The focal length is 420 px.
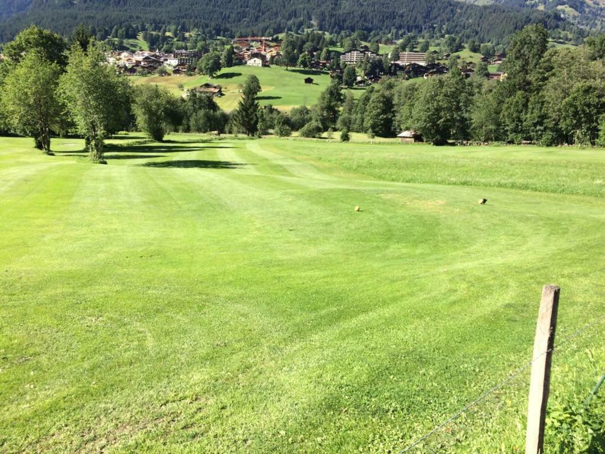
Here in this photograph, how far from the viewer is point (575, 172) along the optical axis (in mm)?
33438

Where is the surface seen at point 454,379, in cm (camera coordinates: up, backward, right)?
(-254, -700, 253)

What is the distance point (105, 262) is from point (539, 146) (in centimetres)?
7567

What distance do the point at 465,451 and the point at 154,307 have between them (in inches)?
270

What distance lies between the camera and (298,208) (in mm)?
20797

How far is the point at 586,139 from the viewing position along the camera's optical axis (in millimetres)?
66750

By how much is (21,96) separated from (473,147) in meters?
59.4

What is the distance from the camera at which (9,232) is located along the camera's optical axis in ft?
51.4

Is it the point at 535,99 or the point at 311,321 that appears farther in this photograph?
the point at 535,99

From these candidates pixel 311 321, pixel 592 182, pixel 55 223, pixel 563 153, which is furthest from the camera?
pixel 563 153

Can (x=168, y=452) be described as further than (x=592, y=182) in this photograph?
No

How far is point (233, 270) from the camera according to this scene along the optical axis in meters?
12.3

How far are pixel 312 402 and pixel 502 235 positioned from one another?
42.9 feet

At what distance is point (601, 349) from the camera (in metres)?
7.80

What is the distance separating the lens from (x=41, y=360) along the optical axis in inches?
280

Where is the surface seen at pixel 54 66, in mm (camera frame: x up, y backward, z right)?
(20075, -52406, -31091)

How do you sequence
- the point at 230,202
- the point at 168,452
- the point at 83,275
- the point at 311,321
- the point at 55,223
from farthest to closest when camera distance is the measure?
the point at 230,202 > the point at 55,223 > the point at 83,275 > the point at 311,321 > the point at 168,452

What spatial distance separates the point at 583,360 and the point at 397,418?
3.94 m

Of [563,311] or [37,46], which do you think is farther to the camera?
[37,46]

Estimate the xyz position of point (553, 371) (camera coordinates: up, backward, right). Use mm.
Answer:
(-2448, -7098, 4251)

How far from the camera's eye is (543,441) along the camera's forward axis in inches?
202

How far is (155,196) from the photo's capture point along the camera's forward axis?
78.0 ft

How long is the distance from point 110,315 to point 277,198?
1489 centimetres
